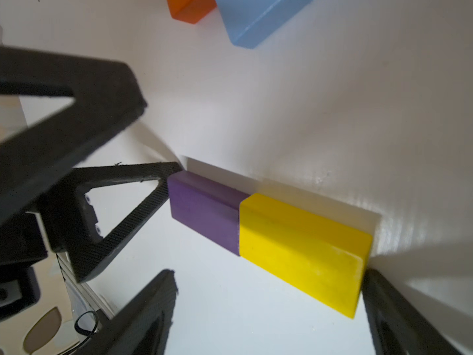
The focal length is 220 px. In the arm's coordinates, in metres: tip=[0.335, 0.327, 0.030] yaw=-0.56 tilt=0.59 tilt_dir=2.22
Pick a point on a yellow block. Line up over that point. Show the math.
Yellow block: pixel (313, 251)
Spot straight below the gripper: (276, 274)
Gap right in the picture ≈ 0.017 m
Gap up in the picture ≈ 0.018 m
Picture right, in the arm's axes = (cos(yaw), sin(yaw)) = (cos(-0.56), sin(-0.56)) = (0.847, -0.531)
Picture up, in the arm's axes = (-sin(yaw), cos(yaw)) = (0.531, 0.847)
Move = gap right · picture right + gap up · picture up = 0.017 · (0.847, -0.531) + 0.018 · (0.531, 0.847) = (0.024, 0.006) m
New position = tip + move = (0.335, 0.327) + (0.024, 0.006) = (0.359, 0.333) m
Distance to move = √(0.024² + 0.006²) = 0.025 m
Lined up before moving (within 0.02 m)? 0.025 ≥ 0.02, so no
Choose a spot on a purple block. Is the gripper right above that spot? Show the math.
Purple block: pixel (203, 201)
Spot straight below the gripper: (276, 274)
Gap right in the picture ≈ -0.046 m
Gap up in the picture ≈ 0.022 m
Picture right, in the arm's axes = (cos(yaw), sin(yaw)) = (cos(-0.56), sin(-0.56)) = (0.847, -0.531)
Picture up, in the arm's axes = (-sin(yaw), cos(yaw)) = (0.531, 0.847)
Move = gap right · picture right + gap up · picture up = -0.046 · (0.847, -0.531) + 0.022 · (0.531, 0.847) = (-0.027, 0.043) m
New position = tip + move = (0.335, 0.327) + (-0.027, 0.043) = (0.308, 0.370) m
Distance to move = √((-0.027)² + 0.043²) = 0.051 m
Lined up (within 0.02 m)? 0.051 ≥ 0.02, so no
